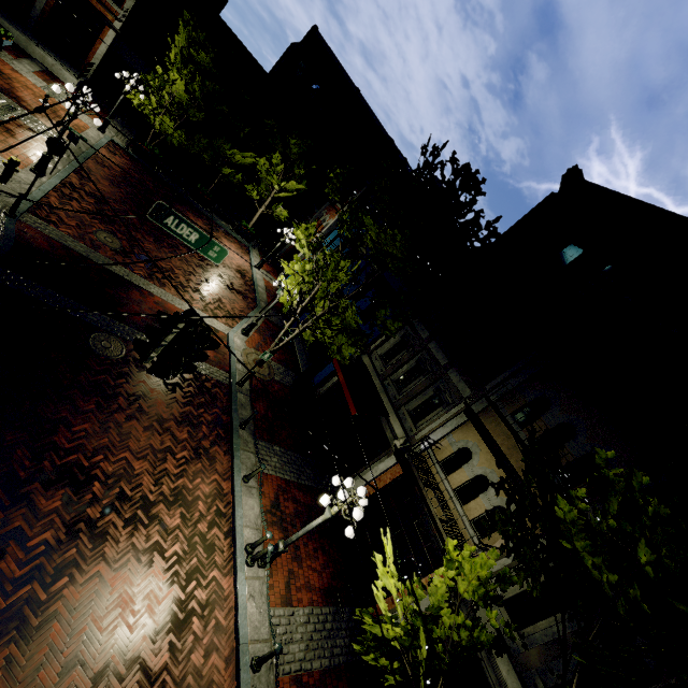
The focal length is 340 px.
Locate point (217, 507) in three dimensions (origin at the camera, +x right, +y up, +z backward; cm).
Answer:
(-342, -443, -930)

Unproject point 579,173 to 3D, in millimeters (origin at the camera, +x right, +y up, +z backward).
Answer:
(8740, 6311, -12742)

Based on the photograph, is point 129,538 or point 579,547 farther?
point 129,538

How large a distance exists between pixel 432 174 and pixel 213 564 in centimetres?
1427

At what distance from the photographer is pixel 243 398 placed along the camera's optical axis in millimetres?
13031

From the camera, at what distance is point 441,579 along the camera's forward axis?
714 cm

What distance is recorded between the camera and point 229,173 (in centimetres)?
2225

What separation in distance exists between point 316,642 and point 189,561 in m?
3.94

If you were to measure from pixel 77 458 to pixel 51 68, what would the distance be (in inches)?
945

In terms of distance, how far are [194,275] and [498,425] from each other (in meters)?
14.6

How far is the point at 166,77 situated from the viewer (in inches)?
725

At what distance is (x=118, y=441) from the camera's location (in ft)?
27.7

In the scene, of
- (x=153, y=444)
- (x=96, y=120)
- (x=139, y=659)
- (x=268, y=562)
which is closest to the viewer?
(x=139, y=659)

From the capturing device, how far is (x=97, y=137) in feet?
59.9

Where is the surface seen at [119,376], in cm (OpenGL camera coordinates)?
(-632, -92, -970)

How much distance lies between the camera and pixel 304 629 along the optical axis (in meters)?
8.73

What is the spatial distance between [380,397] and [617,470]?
9809 mm

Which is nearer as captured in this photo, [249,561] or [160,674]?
[160,674]

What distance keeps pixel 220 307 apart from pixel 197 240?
9181 mm

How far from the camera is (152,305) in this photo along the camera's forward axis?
1277cm

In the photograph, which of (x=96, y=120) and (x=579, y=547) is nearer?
(x=579, y=547)

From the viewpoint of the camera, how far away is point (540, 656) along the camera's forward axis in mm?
7590

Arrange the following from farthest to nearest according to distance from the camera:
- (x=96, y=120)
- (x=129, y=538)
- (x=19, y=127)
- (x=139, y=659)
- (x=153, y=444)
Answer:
(x=19, y=127)
(x=96, y=120)
(x=153, y=444)
(x=129, y=538)
(x=139, y=659)
